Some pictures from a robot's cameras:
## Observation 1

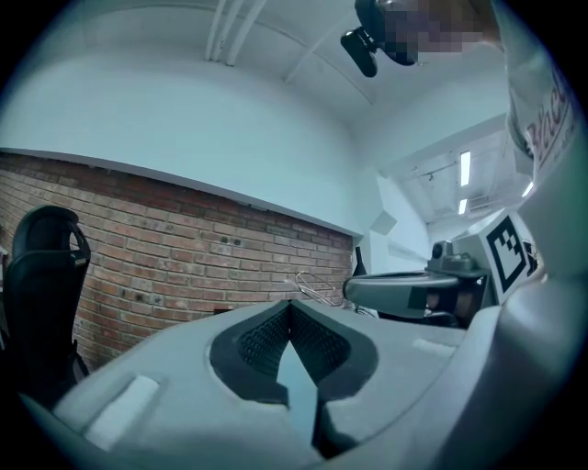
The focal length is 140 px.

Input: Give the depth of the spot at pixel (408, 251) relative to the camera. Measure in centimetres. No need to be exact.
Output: Approximately 222 centimetres
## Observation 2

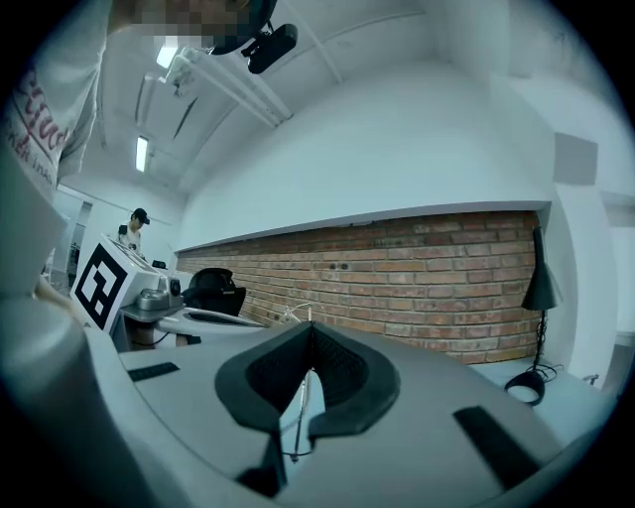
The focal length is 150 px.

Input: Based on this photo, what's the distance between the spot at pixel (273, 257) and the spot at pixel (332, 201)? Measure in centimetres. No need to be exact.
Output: Approximately 61 centimetres
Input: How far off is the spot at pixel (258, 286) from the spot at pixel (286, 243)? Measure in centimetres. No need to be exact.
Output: Approximately 41 centimetres
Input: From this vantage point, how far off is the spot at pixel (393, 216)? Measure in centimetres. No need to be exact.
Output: Approximately 66 centimetres
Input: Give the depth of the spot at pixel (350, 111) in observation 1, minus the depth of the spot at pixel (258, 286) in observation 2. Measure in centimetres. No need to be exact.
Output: 37 centimetres
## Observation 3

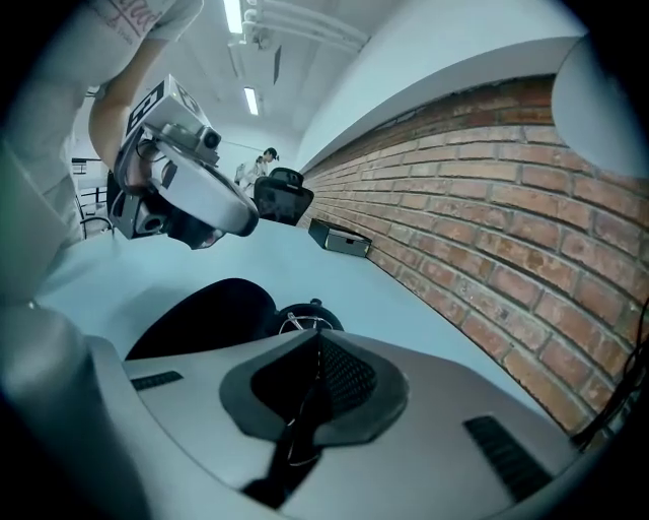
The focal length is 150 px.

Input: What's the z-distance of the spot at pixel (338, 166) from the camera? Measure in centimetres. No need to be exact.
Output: Approximately 116 centimetres
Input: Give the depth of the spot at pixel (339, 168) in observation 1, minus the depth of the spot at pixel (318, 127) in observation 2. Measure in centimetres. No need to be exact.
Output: 22 centimetres
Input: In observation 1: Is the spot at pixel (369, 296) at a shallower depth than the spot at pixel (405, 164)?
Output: Yes
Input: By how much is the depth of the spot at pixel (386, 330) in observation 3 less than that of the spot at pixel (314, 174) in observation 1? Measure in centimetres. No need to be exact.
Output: 76 centimetres
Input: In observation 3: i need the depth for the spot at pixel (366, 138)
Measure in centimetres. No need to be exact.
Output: Approximately 80 centimetres
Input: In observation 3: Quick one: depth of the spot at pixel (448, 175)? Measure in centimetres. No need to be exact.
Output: Approximately 35 centimetres
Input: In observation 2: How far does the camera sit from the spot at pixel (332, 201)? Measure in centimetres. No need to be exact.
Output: Approximately 77 centimetres
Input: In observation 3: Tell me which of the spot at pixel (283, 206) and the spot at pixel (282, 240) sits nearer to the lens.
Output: The spot at pixel (282, 240)
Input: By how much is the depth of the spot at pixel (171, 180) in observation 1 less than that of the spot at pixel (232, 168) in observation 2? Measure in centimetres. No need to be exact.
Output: 122 centimetres
